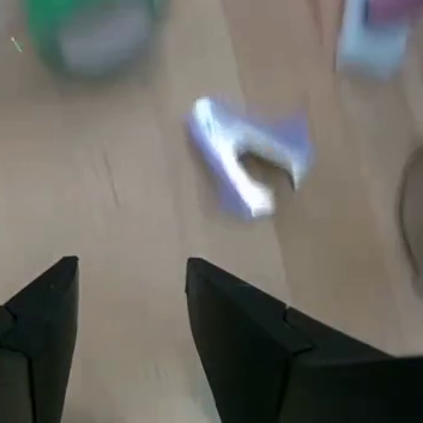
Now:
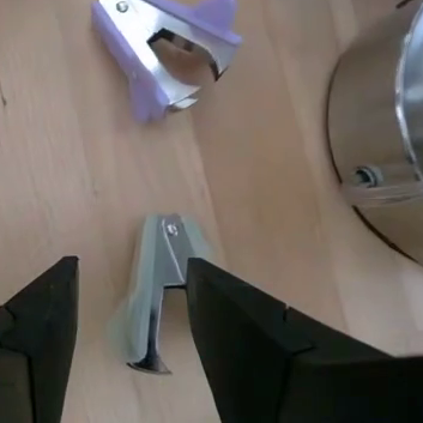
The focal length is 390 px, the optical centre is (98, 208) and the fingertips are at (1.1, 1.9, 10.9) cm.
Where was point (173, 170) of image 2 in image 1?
[255, 257]
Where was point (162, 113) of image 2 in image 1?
[246, 214]
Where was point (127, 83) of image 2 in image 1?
[217, 185]
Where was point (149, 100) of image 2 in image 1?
[235, 204]
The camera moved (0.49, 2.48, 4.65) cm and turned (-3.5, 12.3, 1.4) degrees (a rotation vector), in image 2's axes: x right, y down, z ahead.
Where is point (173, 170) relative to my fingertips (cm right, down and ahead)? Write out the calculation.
In image 1: (255, 257)
Lens distortion: small
Corrected for the turn = (255, 257) rotated by (3.5, -12.3, -1.4) degrees = (164, 228)
Disparity in y = 228 − 170 = 58 px
Pixels from centre = 228 − 208 = 20 px
Depth = (focal length × move down − pixels from centre × move ahead) ÷ disparity = (390 × 2.48 − 20 × 4.65) ÷ 58 = (967.2 − 93) ÷ 58 = 874.2 ÷ 58 = 15.1 cm
Right of the camera = (x − centre x) × depth ÷ focal length = (173 − 98) × 15.1 ÷ 390 = 2.9 cm
Down from the camera = (y − centre y) × depth ÷ focal length = (170 − 208) × 15.1 ÷ 390 = -1.5 cm
Offset = (right, down, depth) − fingertips = (2.9, -1.5, 15.1) − (1.1, 1.9, 10.9) = (1.8, -3.4, 4.2) cm
Would closing now pinch that exact spot? no
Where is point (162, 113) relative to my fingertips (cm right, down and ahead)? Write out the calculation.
In image 1: (246, 214)
Lens distortion: small
Corrected for the turn = (246, 214) rotated by (3.5, -12.3, -1.4) degrees = (156, 188)
Disparity in y = 188 − 113 = 75 px
Pixels from centre = 188 − 208 = -20 px
Depth = (focal length × move down − pixels from centre × move ahead) ÷ disparity = (390 × 2.48 − (-20) × 4.65) ÷ 75 = (967.2 − (-93)) ÷ 75 = 1060.2 ÷ 75 = 14.1 cm
Right of the camera = (x − centre x) × depth ÷ focal length = (162 − 98) × 14.1 ÷ 390 = 2.3 cm
Down from the camera = (y − centre y) × depth ÷ focal length = (113 − 208) × 14.1 ÷ 390 = -3.4 cm
Offset = (right, down, depth) − fingertips = (2.3, -3.4, 14.1) − (1.1, 1.9, 10.9) = (1.2, -5.3, 3.2) cm
Would closing now pinch that exact spot? no
